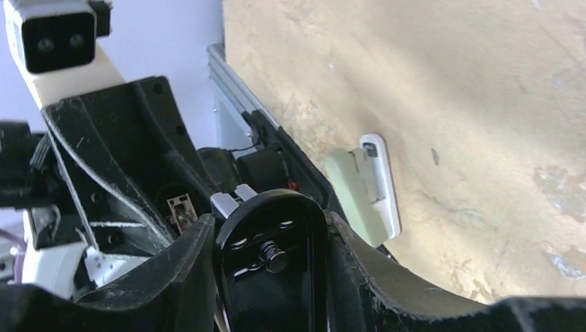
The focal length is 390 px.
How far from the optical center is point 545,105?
0.23 meters

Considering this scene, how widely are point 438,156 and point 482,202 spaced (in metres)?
0.05

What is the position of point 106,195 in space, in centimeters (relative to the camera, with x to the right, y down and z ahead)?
(-11.4, 1.8, 23.2)

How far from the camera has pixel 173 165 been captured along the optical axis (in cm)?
24.3

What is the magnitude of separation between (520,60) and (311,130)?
0.27 m

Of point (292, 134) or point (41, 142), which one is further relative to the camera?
point (292, 134)

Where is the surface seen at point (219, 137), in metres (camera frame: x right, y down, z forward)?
(-0.161, -0.061, 0.844)

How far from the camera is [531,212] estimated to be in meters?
0.26

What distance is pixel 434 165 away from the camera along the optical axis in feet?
1.04

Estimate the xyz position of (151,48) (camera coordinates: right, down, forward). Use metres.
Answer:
(-0.242, -0.200, 0.653)

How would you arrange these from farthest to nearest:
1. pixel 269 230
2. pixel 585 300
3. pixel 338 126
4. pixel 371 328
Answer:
pixel 338 126, pixel 269 230, pixel 371 328, pixel 585 300

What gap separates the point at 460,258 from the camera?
0.33m

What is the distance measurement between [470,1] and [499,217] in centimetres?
14.6

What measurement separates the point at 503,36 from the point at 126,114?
235mm

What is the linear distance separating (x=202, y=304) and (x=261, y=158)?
44.1cm

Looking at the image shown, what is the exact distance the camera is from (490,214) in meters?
0.28

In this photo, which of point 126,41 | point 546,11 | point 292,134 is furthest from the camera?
point 126,41

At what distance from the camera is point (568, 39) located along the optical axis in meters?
0.21

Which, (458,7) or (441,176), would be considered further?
(441,176)

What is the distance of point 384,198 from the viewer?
0.38 meters

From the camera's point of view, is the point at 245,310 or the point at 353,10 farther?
the point at 353,10

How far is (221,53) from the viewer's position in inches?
27.15

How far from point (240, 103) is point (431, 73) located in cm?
42.3
